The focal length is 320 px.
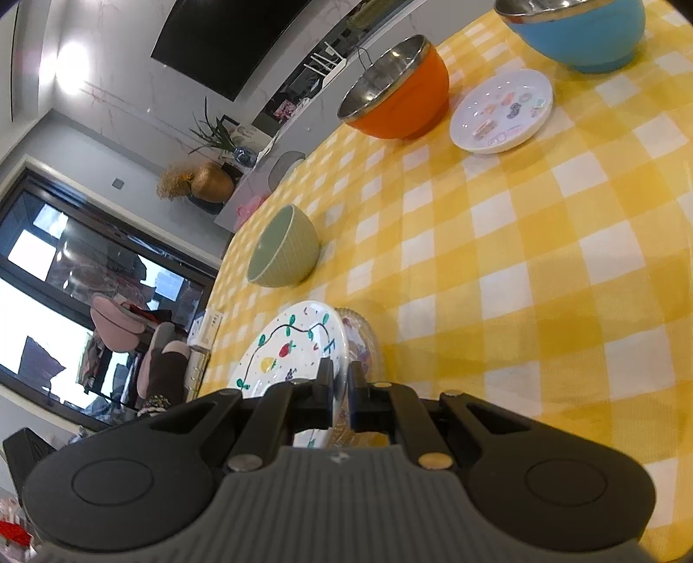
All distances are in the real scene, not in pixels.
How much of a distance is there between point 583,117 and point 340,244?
0.802 feet

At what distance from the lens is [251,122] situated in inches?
75.08

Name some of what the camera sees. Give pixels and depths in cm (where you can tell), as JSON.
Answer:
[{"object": "blue bowl", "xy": [579, 34]}, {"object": "small white sticker plate", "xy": [503, 113], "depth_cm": 19.9}, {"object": "green bowl", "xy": [284, 248], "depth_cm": 30.0}, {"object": "orange steel-lined bowl", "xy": [398, 87], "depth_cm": 22.3}]

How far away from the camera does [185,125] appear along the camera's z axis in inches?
75.39

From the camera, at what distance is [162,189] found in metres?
2.196

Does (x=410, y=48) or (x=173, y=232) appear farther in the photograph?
(x=173, y=232)

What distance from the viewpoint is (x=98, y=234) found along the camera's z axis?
6.959 ft

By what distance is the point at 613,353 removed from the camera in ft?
0.318

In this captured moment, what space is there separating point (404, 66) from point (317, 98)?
57.31 inches

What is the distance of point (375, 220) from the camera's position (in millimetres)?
287

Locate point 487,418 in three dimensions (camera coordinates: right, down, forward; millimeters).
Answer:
(37, 32, 73)

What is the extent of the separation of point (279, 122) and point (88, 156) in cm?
176.4

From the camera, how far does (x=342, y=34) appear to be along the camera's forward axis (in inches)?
51.97

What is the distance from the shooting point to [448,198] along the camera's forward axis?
8.66 inches

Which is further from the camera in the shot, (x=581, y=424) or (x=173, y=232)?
(x=173, y=232)

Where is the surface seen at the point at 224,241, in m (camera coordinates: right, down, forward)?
(-1.026, -0.441, 2.698)

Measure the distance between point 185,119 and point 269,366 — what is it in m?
2.342

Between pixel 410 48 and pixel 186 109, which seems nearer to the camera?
pixel 410 48
